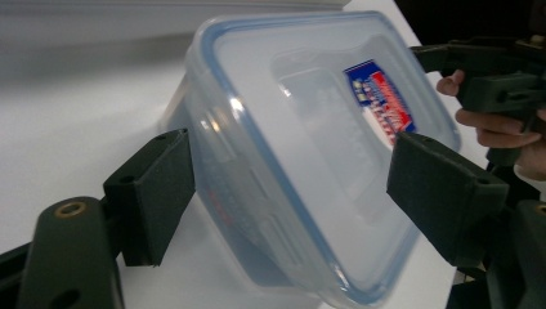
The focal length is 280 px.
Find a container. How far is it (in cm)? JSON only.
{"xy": [304, 88], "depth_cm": 11.9}
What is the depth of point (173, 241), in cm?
13.1
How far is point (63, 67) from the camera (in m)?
0.131
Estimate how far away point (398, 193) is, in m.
0.098
